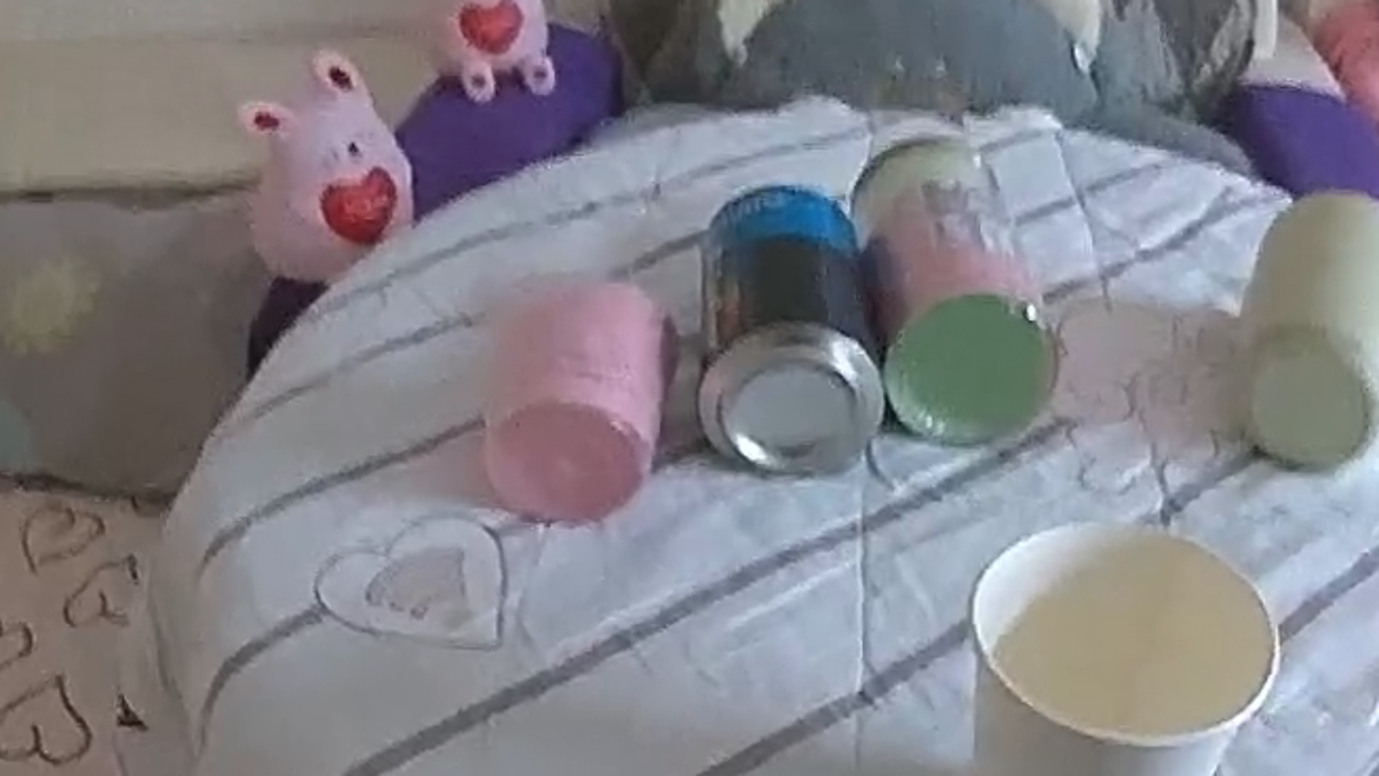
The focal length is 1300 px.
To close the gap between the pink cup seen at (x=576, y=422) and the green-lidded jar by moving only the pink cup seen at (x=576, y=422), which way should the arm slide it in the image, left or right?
right

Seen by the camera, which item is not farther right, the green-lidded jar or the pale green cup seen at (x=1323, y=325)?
the green-lidded jar

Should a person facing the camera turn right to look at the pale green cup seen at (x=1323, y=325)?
no

